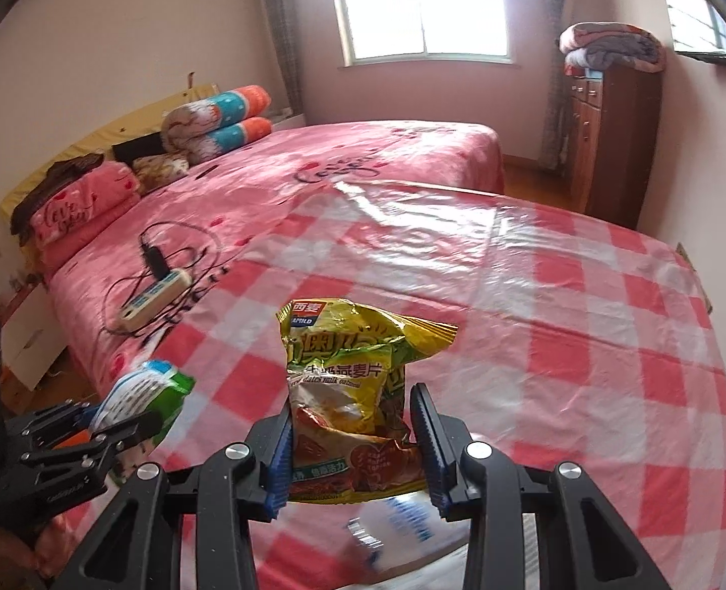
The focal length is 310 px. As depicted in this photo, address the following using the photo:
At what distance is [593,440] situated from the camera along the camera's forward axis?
0.153m

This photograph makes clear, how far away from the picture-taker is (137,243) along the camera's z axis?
85.4cm

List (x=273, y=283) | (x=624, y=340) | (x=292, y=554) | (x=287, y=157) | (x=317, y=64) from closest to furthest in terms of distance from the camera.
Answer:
(x=292, y=554) < (x=624, y=340) < (x=273, y=283) < (x=287, y=157) < (x=317, y=64)

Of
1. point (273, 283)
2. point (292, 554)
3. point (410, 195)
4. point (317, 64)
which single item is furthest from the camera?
point (317, 64)

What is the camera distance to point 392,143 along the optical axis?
3.592ft

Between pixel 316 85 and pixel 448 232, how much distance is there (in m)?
2.901

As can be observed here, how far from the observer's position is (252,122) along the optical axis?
1782 millimetres

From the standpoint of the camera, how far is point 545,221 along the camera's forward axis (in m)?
0.348

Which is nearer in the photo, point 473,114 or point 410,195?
point 410,195

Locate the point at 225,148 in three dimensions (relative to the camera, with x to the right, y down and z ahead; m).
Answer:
(-0.846, -0.924, 1.641)

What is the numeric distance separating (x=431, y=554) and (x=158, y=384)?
0.195 metres

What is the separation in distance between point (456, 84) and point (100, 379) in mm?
2715

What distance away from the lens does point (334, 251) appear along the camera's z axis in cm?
35.6

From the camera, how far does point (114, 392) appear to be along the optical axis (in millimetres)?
155

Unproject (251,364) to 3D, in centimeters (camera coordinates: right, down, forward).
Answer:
(-9.6, 5.9, 25.0)

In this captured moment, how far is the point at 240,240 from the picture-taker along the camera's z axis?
0.655 meters

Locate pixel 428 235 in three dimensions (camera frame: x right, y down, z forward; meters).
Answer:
(0.076, -0.070, 0.353)

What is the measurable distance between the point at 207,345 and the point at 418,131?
1304mm

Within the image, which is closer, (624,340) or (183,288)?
(624,340)

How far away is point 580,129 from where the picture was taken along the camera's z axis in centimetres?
125.3

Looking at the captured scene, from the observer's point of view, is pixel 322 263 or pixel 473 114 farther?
pixel 473 114

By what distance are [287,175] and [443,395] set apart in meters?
0.918

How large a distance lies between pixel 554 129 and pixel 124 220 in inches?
109.83
